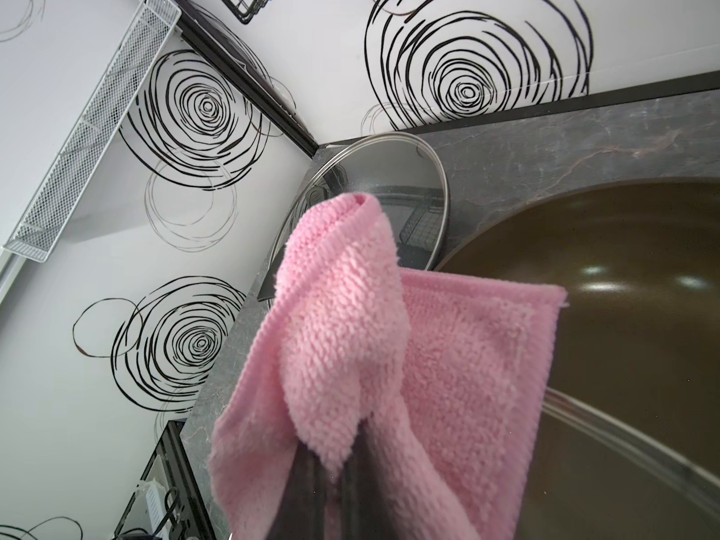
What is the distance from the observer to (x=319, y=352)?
0.074 m

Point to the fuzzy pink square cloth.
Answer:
[376,350]

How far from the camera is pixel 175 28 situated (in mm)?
550

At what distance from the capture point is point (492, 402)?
0.294ft

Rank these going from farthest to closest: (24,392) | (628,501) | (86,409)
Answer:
(86,409) > (24,392) > (628,501)

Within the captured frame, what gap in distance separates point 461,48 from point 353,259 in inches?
18.16

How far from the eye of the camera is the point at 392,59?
485mm

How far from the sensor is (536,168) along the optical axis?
0.382 metres

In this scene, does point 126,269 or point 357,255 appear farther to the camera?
point 126,269

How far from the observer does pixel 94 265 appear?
538mm

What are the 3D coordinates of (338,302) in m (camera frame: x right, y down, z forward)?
(-0.006, 0.008, 0.079)

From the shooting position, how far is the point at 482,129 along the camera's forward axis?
454 mm

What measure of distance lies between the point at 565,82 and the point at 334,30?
33.9 centimetres

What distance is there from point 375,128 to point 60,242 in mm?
639

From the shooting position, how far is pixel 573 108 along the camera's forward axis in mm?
392

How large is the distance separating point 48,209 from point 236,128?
38.1 centimetres

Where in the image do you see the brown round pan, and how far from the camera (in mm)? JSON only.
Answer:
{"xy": [657, 281], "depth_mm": 251}

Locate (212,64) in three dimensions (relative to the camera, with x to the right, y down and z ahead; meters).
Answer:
(-0.314, -0.406, 0.613)

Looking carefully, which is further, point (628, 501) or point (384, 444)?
point (628, 501)
